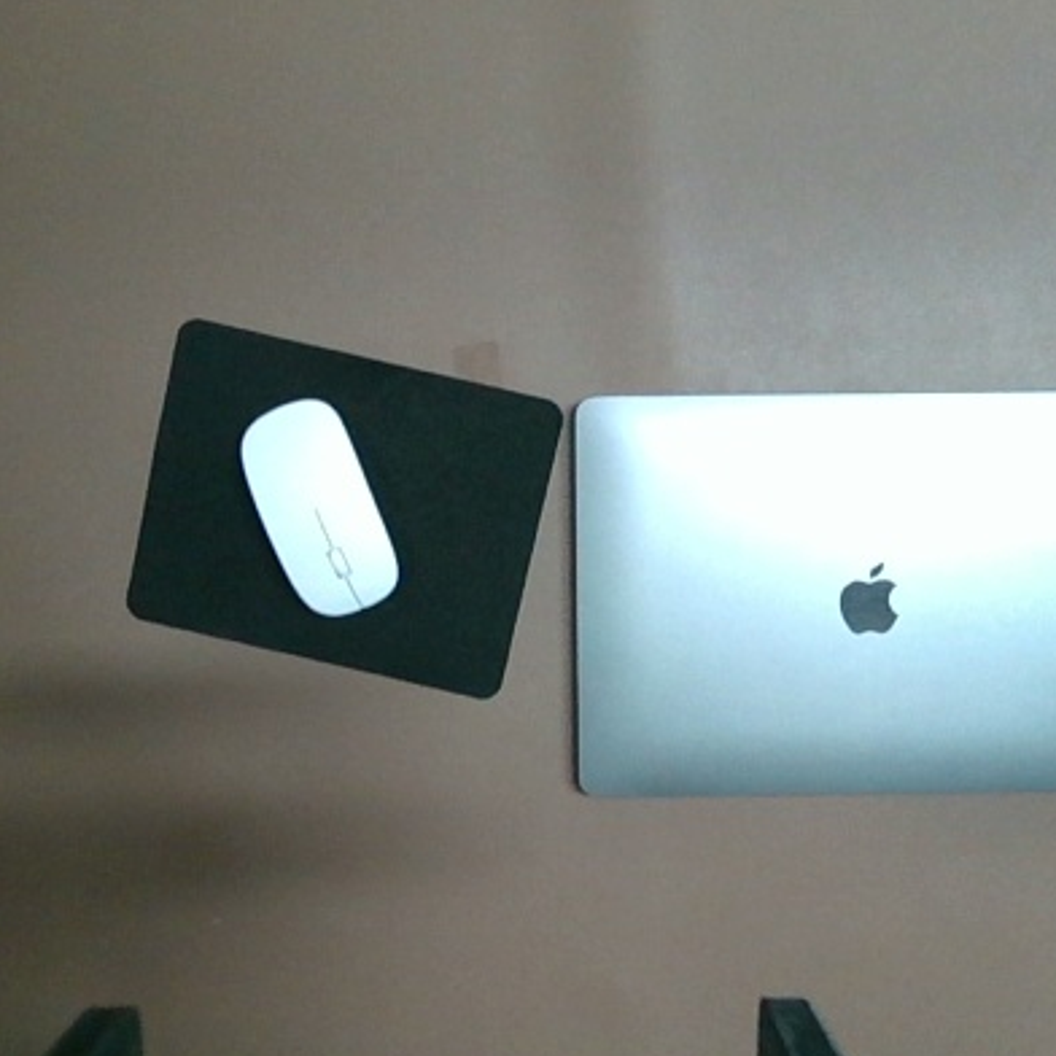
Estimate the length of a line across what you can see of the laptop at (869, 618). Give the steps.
Real size ≈ 20.8 cm
Endpoints: (867, 393), (872, 789)
Apparent size = √((872 - 867)² + (789 - 393)²) = 396 px
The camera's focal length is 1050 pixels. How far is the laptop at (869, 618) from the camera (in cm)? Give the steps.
Depth = focal length · real size / apparent size = 1050 · 20.8 / 396 = 55.2 cm
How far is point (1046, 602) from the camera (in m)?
0.545
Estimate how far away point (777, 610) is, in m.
0.547
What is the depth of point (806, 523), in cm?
54.2
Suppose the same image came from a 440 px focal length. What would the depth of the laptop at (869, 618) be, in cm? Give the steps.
Depth = focal length · real size / apparent size = 440 · 20.8 / 396 = 23.1 cm
